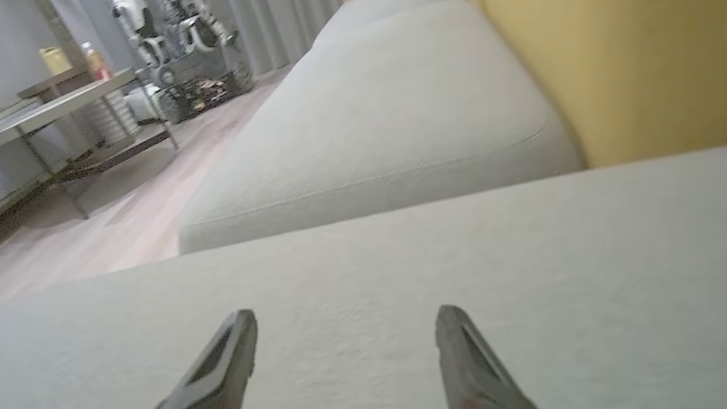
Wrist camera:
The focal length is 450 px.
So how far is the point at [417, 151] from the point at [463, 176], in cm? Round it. Approximately 7 cm.
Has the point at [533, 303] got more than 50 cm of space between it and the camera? no
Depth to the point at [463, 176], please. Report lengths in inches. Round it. I'd say 21 in.
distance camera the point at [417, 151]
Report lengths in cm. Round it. Roughly 56 cm.
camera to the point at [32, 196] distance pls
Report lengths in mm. Roughly 2650 mm.
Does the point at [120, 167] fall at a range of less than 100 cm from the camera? no
